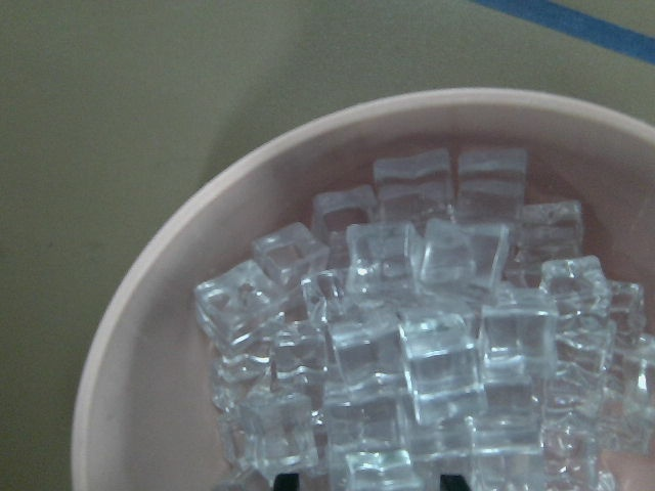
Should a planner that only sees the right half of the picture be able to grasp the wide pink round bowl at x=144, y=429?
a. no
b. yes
a.
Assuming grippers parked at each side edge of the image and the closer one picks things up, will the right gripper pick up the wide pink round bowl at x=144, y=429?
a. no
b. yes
a.
